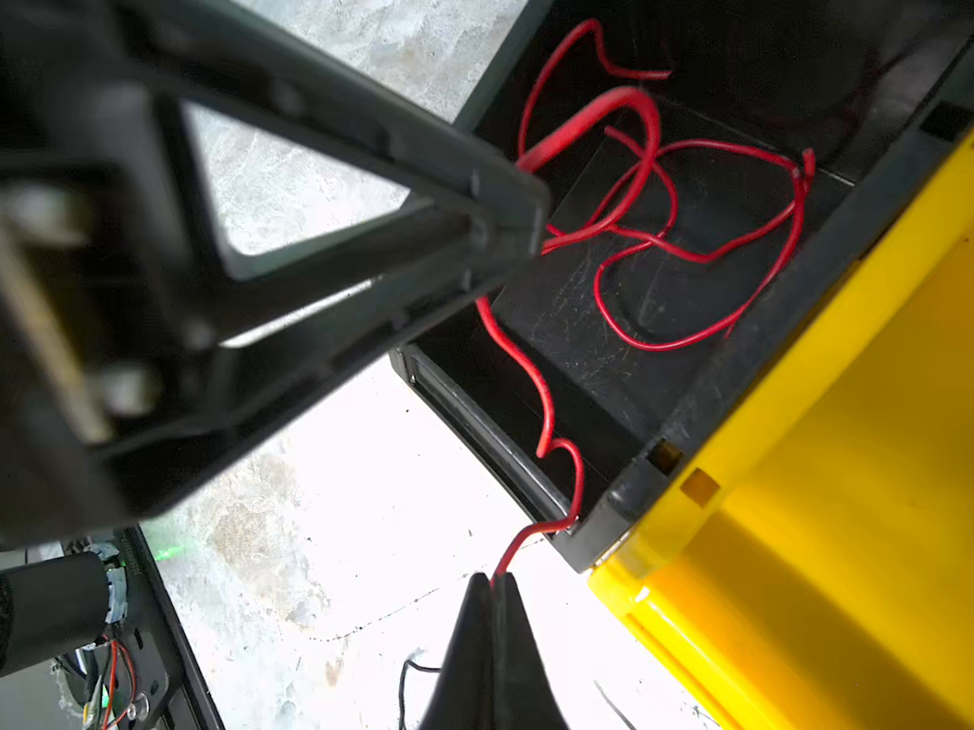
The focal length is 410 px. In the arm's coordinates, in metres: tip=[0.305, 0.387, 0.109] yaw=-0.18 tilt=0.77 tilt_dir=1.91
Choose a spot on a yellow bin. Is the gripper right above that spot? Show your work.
Yellow bin: at (832, 576)
Where the gripper would land: (554, 540)
Error right in the image: about 0.087 m
Error up in the image: about -0.012 m
Image right, in the arm's axes = (cos(yaw), sin(yaw)) = (cos(-0.18), sin(-0.18)) = (0.984, -0.179)
Image up, in the arm's axes = (-sin(yaw), cos(yaw)) = (0.179, 0.984)
Move = error right * image right + error up * image up = 0.087 * (0.984, -0.179) + (-0.012) * (0.179, 0.984) = (0.083, -0.027) m
New position = tip + move = (0.305, 0.387) + (0.083, -0.027) = (0.388, 0.360) m
Length of the move = sqrt(0.083^2 + (-0.027)^2) = 0.087 m
Lined up (within 0.02 m)? 0.087 >= 0.02, so no
